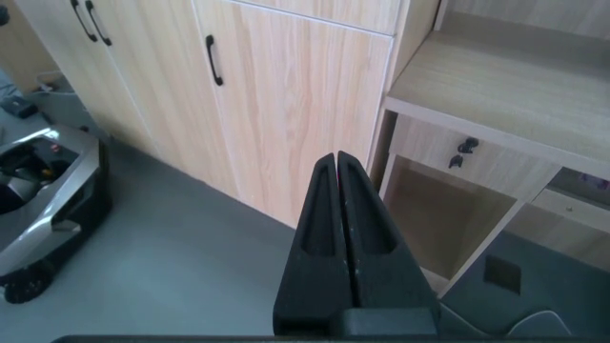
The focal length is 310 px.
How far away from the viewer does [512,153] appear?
1.671 feet

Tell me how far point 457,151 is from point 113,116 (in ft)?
3.384

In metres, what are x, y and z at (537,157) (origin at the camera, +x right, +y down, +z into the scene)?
(0.372, -0.032, 0.495)

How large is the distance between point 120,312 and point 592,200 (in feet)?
3.474

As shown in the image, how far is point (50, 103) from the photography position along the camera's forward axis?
1272 millimetres

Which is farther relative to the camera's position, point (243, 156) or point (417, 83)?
point (243, 156)

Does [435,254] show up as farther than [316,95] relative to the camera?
Yes

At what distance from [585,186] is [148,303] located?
0.996 metres

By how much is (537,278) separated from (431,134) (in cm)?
71.6

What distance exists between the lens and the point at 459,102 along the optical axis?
1.726ft

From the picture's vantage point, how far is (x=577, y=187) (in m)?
0.520

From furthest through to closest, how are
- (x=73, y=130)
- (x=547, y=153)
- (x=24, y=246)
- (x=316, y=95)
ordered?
(x=73, y=130), (x=24, y=246), (x=316, y=95), (x=547, y=153)

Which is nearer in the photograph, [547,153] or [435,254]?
[547,153]

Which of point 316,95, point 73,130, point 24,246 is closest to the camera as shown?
point 316,95

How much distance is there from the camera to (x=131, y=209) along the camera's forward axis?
1.015 metres

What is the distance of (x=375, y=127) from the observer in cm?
58.5

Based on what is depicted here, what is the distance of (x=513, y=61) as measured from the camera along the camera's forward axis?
607 mm

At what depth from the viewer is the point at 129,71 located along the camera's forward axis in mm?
823

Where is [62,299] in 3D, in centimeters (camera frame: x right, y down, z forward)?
(-65.6, 33.1, 84.7)

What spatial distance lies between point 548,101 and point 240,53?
56.0 centimetres

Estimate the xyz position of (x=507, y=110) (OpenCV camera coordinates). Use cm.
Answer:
(33.8, -11.1, 51.4)

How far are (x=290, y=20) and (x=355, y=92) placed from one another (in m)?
0.163

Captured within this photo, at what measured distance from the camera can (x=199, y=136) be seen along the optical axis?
2.835ft
